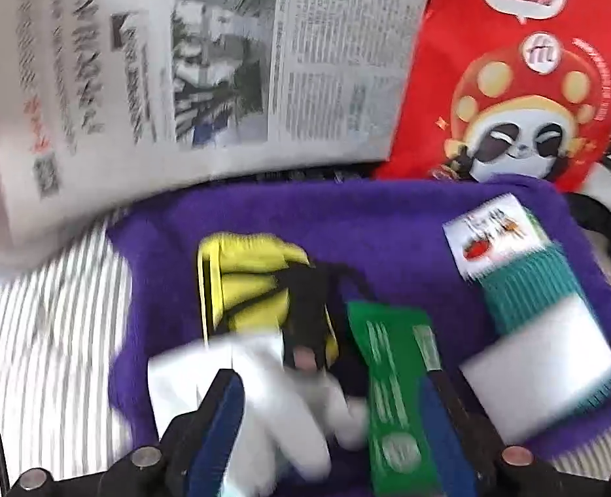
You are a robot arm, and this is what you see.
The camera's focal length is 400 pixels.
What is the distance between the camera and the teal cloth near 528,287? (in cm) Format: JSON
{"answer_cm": 23.4}
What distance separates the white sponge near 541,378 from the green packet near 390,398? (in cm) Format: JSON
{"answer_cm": 8.3}
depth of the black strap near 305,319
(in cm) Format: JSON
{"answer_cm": 20.5}
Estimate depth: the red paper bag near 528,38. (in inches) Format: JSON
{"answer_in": 9.1}
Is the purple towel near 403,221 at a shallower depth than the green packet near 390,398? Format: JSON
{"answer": false}
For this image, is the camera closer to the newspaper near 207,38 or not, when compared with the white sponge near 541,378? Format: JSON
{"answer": false}
